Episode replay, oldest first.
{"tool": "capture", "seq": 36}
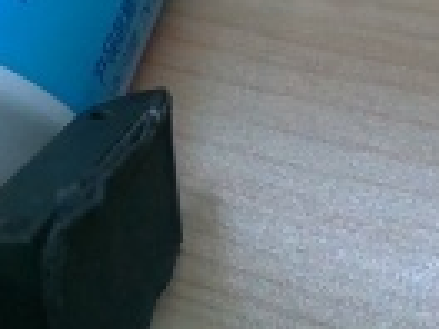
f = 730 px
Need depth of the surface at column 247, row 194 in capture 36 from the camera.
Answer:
about 11.2 cm
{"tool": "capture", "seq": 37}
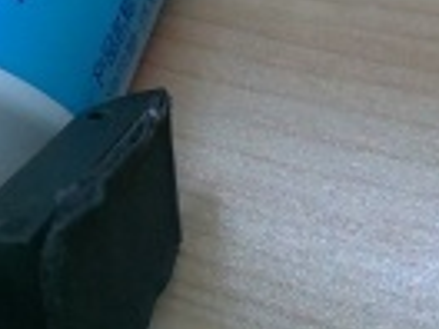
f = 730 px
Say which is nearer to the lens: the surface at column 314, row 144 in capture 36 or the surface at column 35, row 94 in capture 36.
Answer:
the surface at column 35, row 94 in capture 36
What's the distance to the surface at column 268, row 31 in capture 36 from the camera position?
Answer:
about 12.3 cm
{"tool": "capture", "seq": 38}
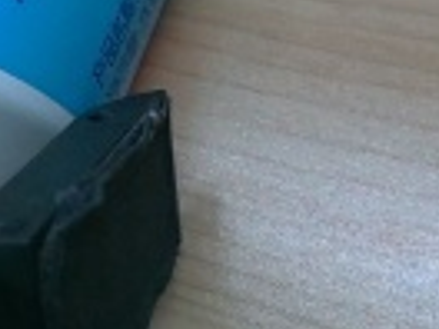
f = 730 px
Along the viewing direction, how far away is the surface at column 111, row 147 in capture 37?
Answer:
about 7.6 cm
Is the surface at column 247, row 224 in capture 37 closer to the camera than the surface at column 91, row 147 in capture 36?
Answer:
nope
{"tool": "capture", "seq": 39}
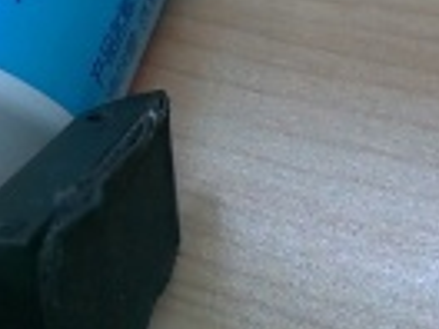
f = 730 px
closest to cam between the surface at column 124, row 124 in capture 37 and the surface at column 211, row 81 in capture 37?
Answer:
the surface at column 124, row 124 in capture 37
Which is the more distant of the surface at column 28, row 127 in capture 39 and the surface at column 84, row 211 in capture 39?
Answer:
the surface at column 28, row 127 in capture 39
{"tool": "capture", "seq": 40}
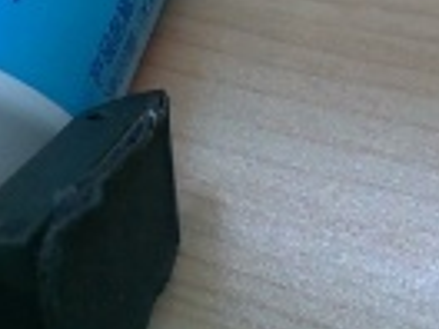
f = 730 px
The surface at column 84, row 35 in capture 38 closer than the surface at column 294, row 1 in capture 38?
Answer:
yep
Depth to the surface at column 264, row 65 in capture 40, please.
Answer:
about 12.0 cm
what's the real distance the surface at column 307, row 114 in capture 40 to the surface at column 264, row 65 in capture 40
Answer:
about 1.2 cm
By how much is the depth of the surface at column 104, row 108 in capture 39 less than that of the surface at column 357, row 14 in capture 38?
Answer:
3.1 cm
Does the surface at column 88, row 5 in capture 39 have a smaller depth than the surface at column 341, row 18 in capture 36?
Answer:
yep
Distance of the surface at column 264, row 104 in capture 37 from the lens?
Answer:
about 11.8 cm
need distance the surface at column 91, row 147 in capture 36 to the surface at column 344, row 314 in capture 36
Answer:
about 4.6 cm
